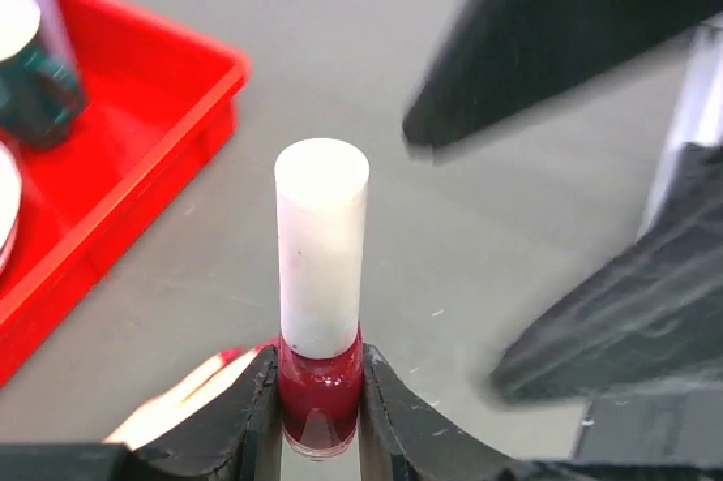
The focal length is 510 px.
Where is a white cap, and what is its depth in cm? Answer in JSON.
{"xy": [320, 171], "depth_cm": 7.7}
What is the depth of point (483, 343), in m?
0.412
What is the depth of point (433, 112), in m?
0.105
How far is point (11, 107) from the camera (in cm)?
43.2
